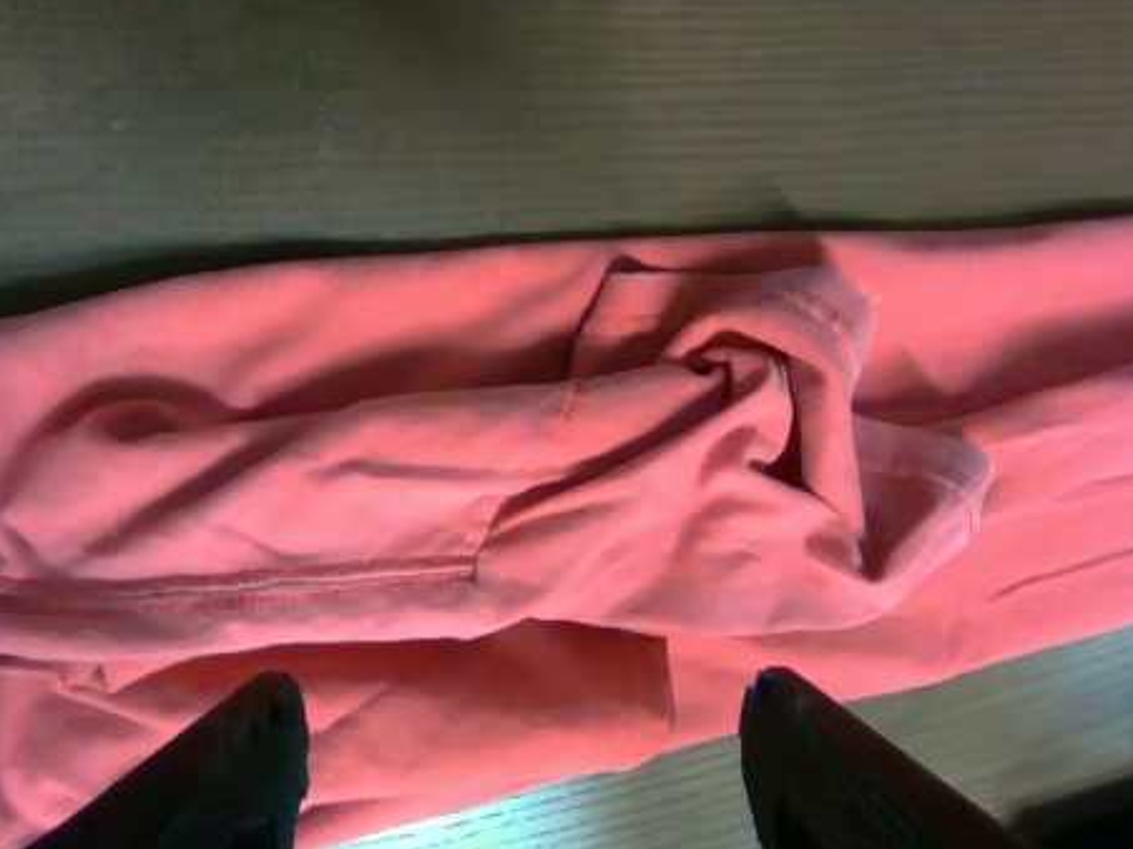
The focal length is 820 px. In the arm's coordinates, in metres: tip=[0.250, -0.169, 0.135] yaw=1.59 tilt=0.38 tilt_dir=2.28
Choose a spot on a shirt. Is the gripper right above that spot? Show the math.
Shirt: at (345, 496)
Going straight down, the gripper lands at: (386, 462)
Gap right in the image ≈ -0.011 m
Gap up in the image ≈ -0.008 m
Image right, in the arm's axes = (cos(yaw), sin(yaw)) = (cos(1.59), sin(1.59)) = (-0.019, 1.000)
Image up, in the arm's axes = (-sin(yaw), cos(yaw)) = (-1.000, -0.019)
Move = gap right · image right + gap up · image up = -0.011 · (-0.019, 1.000) + (-0.008) · (-1.000, -0.019) = (0.008, -0.011) m
New position = tip + move = (0.250, -0.169) + (0.008, -0.011) = (0.258, -0.180) m
Length of the move = √(0.008² + (-0.011)²) = 0.014 m
Lined up (within 0.02 m)? 0.014 < 0.02, so yes
